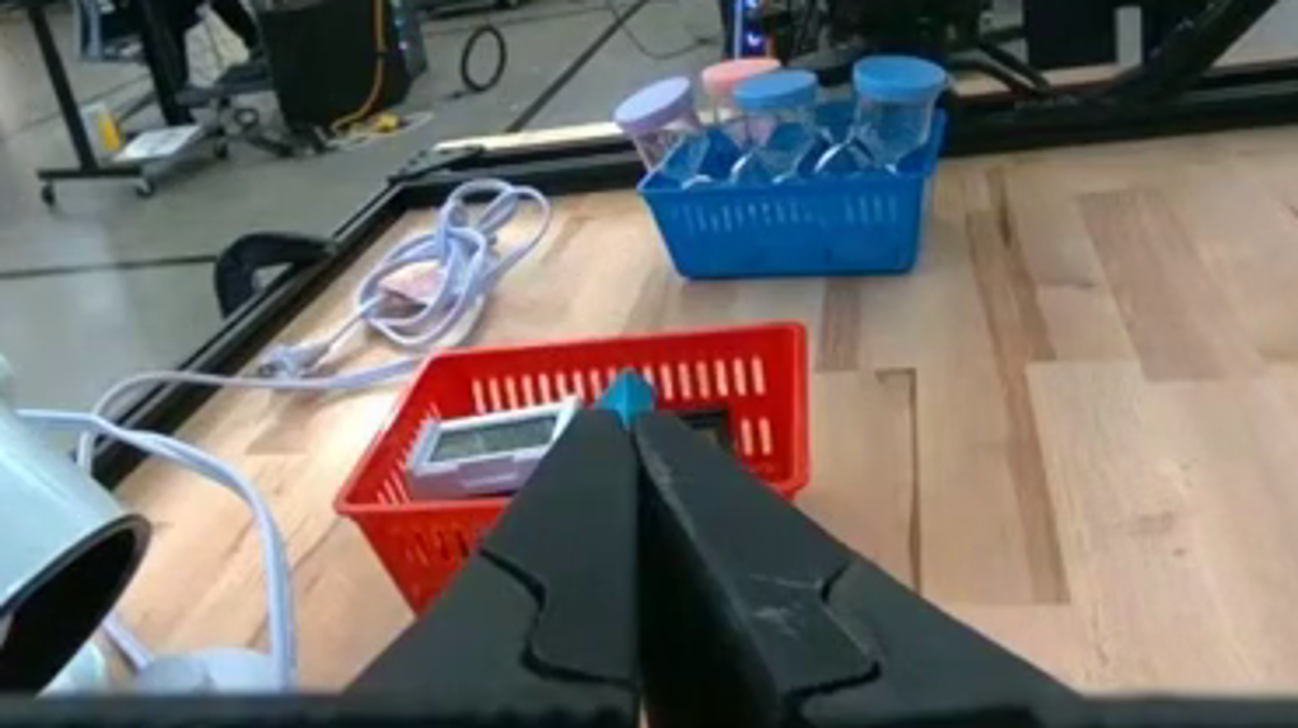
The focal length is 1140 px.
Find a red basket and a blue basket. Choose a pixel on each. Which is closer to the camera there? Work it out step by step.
Red basket: at (739, 369), depth ≈ 43.9 cm
Blue basket: at (830, 225), depth ≈ 58.4 cm
Depths: 43.9 < 58.4
Closer: red basket
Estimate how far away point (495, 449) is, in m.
0.41
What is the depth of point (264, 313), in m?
0.67
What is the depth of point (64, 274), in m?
3.60
